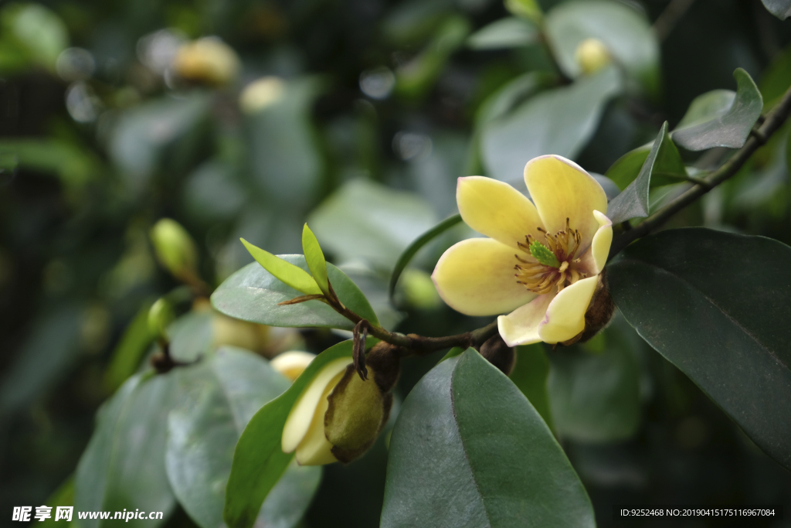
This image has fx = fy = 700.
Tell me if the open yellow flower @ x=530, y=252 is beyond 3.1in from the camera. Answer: Yes.
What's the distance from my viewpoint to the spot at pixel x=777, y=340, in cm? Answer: Its depth is about 11.3cm.
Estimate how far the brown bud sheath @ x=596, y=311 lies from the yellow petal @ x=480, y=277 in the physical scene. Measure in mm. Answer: About 23mm, straight-line.
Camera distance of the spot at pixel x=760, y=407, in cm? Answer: About 10.9cm.
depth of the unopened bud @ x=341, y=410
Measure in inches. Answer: Depth: 4.9in.
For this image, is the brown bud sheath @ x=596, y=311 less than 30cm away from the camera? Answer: Yes.
